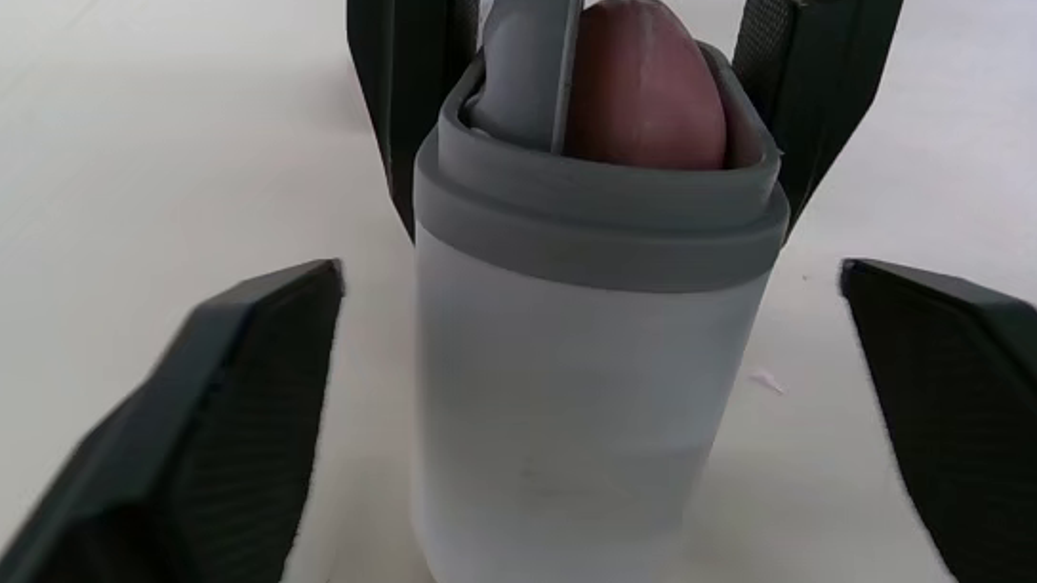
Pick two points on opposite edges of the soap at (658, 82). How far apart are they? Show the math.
Actual size ≈ 1.8 cm
Opposite edges: (573, 75), (718, 88)
Apparent size = √((718 − 573)² + (88 − 75)²) = 146 px
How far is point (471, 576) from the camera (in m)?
0.107
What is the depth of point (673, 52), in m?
0.085
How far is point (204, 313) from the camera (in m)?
0.076
